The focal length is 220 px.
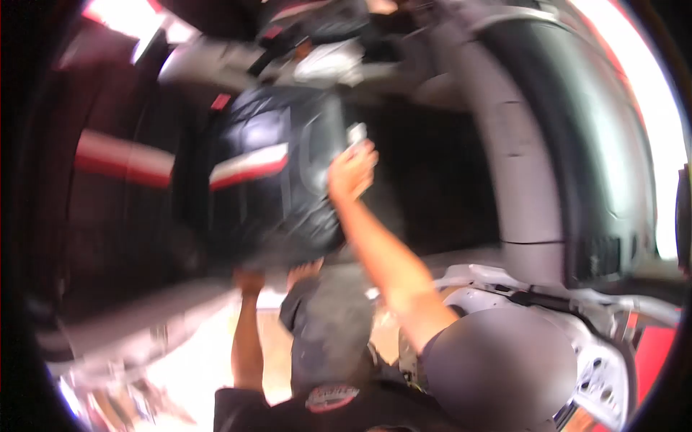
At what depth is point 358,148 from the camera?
48.8 centimetres

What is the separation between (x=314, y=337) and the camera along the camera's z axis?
255 mm

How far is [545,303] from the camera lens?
0.337m

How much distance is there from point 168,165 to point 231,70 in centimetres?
32.8

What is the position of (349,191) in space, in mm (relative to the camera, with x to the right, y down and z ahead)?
(-7, -63, 482)

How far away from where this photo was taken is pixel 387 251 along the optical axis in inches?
13.04

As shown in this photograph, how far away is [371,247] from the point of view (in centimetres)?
34.7

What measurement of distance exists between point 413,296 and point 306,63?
0.664 meters

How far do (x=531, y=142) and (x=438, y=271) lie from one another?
1.895ft

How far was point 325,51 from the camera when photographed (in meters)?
0.519

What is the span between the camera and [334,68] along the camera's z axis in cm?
52.1

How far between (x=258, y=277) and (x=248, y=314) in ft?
0.357

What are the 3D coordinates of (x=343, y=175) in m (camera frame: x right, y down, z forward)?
(-0.018, -0.098, 0.479)

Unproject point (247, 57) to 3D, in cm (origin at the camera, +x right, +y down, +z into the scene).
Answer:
(-31.5, -49.3, 47.9)

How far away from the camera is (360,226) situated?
385 mm

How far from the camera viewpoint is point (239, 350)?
375 mm

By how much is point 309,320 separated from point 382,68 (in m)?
0.632

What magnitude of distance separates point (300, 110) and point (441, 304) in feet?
1.664
